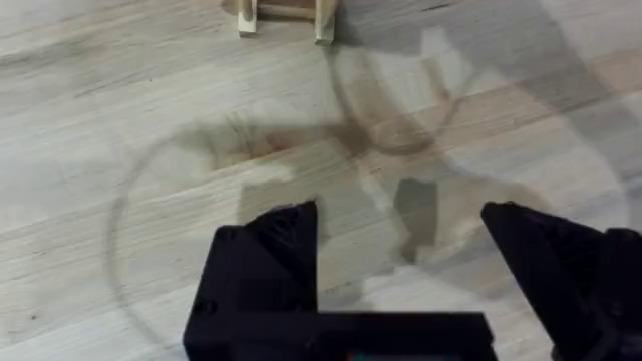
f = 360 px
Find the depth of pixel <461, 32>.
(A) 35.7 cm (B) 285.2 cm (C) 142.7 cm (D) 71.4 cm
(A) 35.7 cm
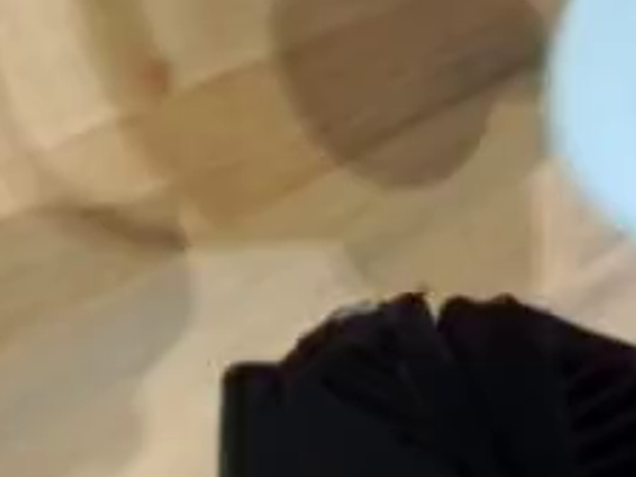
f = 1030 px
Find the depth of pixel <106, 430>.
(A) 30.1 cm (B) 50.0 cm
(A) 30.1 cm
